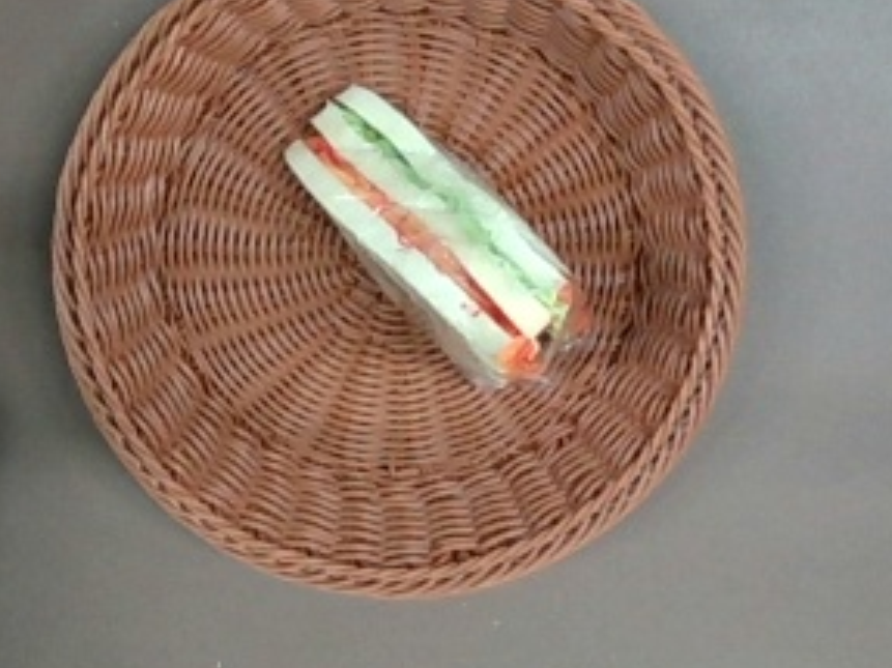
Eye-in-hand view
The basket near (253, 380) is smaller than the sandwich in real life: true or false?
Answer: false
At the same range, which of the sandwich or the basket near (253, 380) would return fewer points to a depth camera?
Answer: the sandwich
